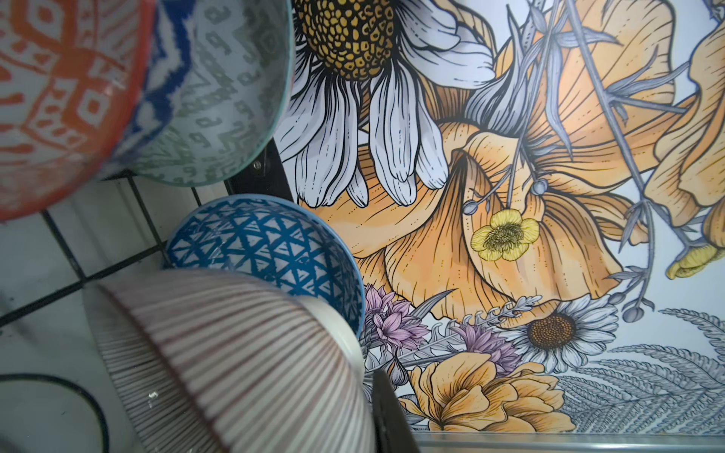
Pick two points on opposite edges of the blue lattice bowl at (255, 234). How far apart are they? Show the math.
Actual size ≈ 9.8 cm
Edges: (187, 217), (362, 283)
Apparent size = √((362 - 187)² + (283 - 217)²) = 187 px
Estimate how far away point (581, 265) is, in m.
0.275
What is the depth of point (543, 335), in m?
0.319
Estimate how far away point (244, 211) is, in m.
0.151
